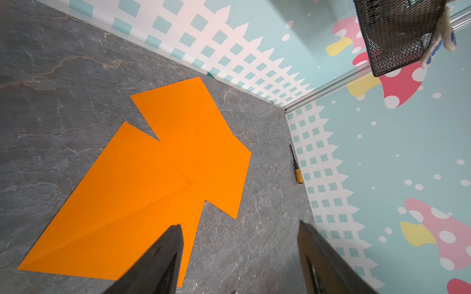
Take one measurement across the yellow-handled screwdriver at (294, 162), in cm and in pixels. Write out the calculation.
Actual size ≈ 16.2 cm
Opposite edges: (290, 144), (300, 183)
Apparent size = √((300 - 290)² + (183 - 144)²) = 40 px
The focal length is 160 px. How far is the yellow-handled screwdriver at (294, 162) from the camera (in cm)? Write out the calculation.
Depth = focal length × actual size / apparent size = 160 × 16.2 / 40 = 64.8 cm
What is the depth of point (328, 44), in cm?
51.2
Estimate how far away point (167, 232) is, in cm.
8.4
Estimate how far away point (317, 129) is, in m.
0.773
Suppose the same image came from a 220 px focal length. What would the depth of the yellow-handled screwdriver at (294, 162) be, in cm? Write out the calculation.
Depth = focal length × actual size / apparent size = 220 × 16.2 / 40 = 89.1 cm
